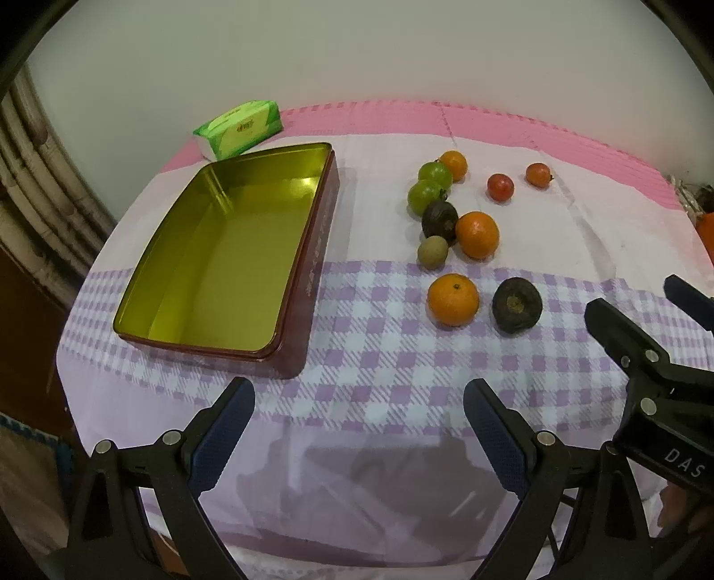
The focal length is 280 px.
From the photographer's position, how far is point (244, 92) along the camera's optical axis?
40.8 centimetres

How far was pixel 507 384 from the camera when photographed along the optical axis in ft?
0.534

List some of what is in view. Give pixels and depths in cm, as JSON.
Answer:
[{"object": "large open tin", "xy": [313, 250], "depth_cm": 19.9}, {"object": "green tissue pack", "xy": [241, 127], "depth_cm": 34.2}, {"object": "dark round fruit", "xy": [516, 305], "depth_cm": 17.1}]

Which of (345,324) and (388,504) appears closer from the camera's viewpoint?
(388,504)

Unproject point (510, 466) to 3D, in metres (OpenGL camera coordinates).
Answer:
(0.047, -0.050, -0.063)

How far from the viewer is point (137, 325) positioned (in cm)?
19.3

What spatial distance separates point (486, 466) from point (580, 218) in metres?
0.282

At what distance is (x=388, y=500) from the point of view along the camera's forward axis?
0.135 m

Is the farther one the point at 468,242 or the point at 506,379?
the point at 468,242

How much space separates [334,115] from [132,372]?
1.584 ft

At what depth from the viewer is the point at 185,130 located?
47.9 centimetres

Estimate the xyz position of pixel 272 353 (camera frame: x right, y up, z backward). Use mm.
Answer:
(-48, -30, -149)

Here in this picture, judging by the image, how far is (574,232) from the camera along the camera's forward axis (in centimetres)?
22.5

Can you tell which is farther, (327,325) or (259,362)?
(327,325)

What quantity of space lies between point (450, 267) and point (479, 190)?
0.393 ft

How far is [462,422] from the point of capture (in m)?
0.155

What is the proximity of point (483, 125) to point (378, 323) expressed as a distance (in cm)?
39.4

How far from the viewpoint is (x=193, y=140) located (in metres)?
0.471
